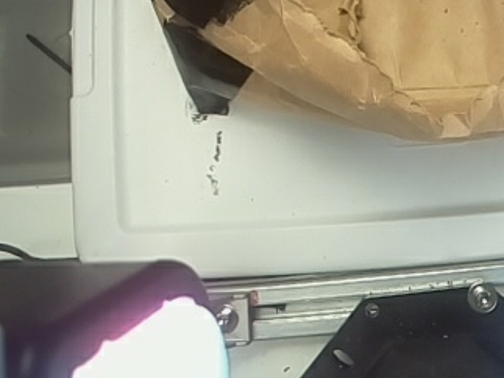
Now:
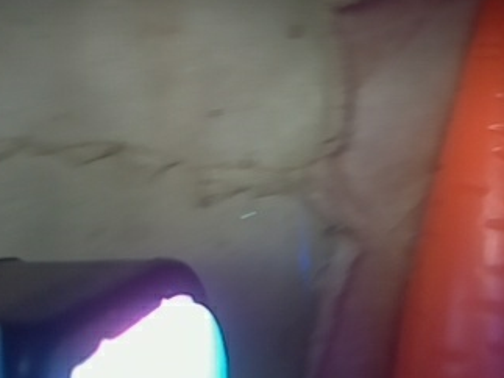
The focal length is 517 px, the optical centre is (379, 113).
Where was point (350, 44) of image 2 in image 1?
out of view
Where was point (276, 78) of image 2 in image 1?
out of view
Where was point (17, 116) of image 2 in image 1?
out of view
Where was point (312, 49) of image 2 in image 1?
out of view
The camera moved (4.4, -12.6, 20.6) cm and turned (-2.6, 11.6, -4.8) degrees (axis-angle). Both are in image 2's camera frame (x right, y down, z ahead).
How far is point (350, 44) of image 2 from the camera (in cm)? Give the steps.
Same point in image 1: out of view, so can't triangulate
Estimated depth ≈ 10.6 cm
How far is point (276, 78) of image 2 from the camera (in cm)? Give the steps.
Same point in image 1: out of view, so can't triangulate
Estimated depth ≈ 10.4 cm
